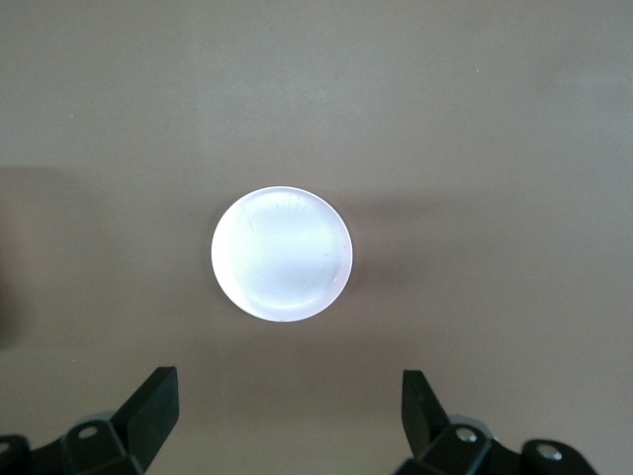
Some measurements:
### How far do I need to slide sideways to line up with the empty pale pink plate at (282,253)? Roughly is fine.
The lateral shift required before the jaws line up with the empty pale pink plate at (282,253) is 3 cm left.

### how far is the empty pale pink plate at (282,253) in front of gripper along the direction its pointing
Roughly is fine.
Projected onto the approach axis, the distance from the fingertips to the empty pale pink plate at (282,253) comes to 35 cm.

